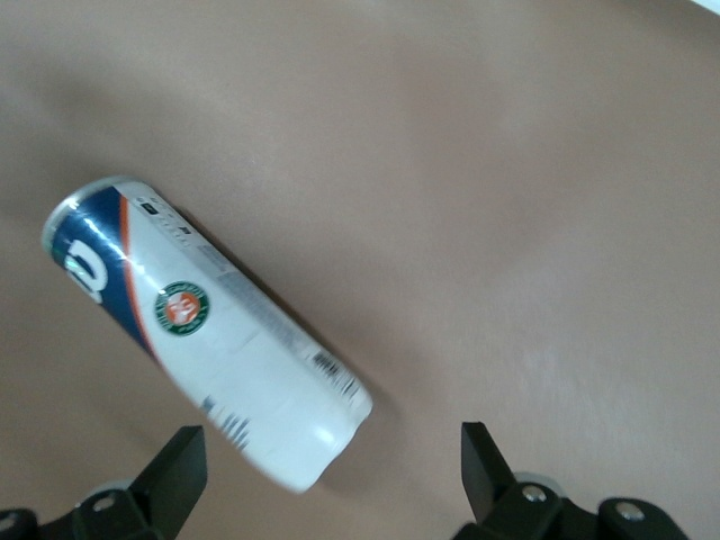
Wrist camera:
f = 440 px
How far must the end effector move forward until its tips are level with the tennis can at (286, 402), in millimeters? Around 60 millimeters
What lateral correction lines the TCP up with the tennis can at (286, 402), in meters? 0.028 meters to the left
